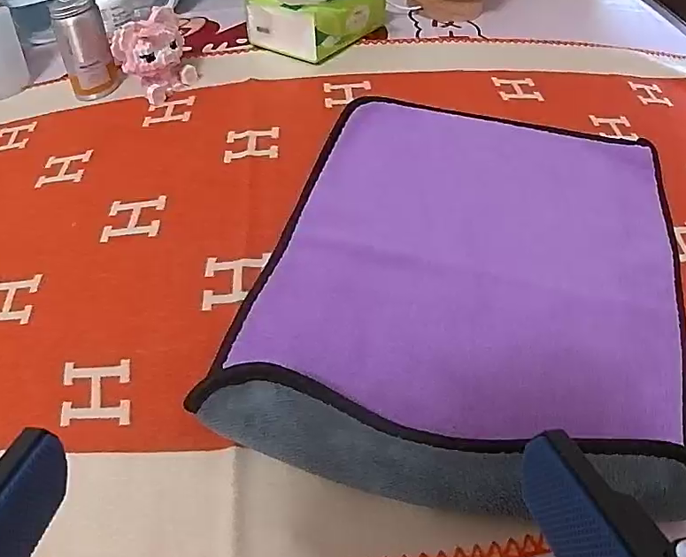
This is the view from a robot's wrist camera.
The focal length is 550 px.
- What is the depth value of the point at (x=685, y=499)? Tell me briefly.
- Maybe 0.231 meters.
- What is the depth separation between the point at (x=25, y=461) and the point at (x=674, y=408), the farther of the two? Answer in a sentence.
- The gap is 0.201 meters.
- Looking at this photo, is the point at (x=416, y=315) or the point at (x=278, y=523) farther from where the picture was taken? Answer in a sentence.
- The point at (x=416, y=315) is further away.
